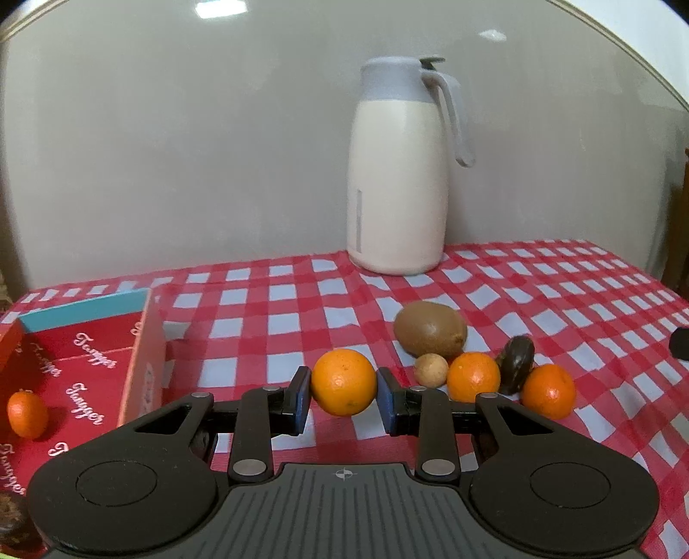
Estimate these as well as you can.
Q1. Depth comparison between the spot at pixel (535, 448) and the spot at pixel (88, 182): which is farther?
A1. spot at pixel (88, 182)

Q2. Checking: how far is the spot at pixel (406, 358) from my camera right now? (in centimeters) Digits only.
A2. 25.3

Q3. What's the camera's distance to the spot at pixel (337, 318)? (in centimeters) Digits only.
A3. 30.4

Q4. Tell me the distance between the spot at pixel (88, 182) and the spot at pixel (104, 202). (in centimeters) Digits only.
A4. 4.6

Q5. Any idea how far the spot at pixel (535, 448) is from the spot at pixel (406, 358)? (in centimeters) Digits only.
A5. 19.2

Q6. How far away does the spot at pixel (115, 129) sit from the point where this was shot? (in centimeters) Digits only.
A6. 33.5

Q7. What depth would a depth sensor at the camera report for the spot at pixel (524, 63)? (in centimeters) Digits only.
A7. 38.5

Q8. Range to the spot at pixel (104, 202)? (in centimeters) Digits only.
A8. 38.0

